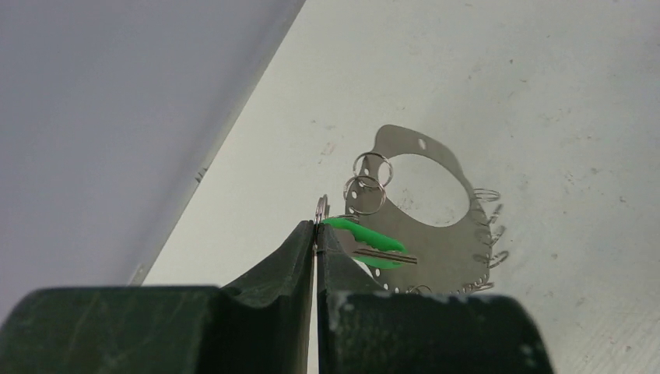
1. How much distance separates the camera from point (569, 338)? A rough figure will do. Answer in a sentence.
The range from the camera to point (569, 338) is 0.31 m.
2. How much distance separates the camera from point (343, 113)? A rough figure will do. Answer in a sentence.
The range from the camera to point (343, 113) is 0.49 m.
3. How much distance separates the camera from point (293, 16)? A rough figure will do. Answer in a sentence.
The range from the camera to point (293, 16) is 0.59 m.
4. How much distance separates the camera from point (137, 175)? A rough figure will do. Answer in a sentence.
The range from the camera to point (137, 175) is 0.57 m.
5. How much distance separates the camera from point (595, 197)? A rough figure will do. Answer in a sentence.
The range from the camera to point (595, 197) is 0.32 m.
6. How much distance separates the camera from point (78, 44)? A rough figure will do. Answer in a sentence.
The range from the camera to point (78, 44) is 0.42 m.
